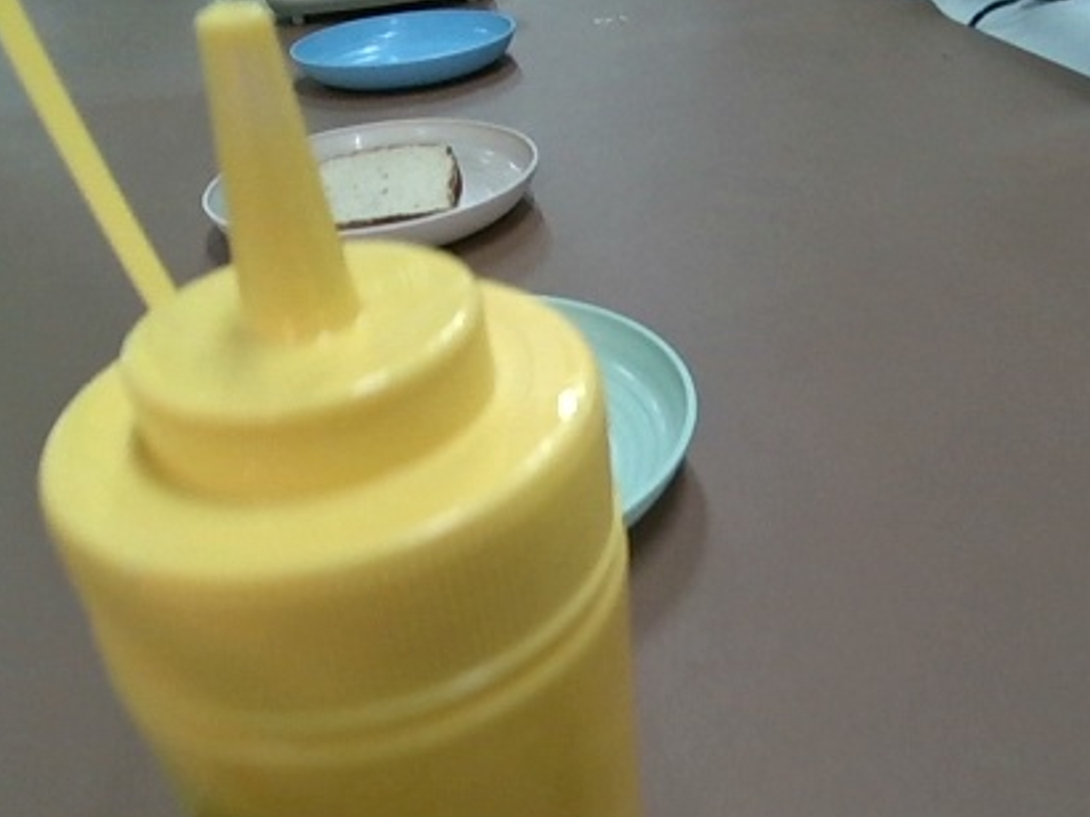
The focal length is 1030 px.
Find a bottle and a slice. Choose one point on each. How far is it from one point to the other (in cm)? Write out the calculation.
Bottle: at (328, 498), depth ≈ 9.3 cm
Slice: at (394, 182), depth ≈ 61.6 cm
Difference in the image plane ≈ 21.3 cm
Depth difference = 61.6 − 9.3 = 52.3 cm
Distance = √(difference in the image plane² + depth difference²) = √(21.3² + 52.3²) = 56.5 cm
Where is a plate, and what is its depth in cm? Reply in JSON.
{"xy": [501, 161], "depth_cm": 64.1}
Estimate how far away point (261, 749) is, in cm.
10.1
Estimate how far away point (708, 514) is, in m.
0.36
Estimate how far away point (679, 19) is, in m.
0.98
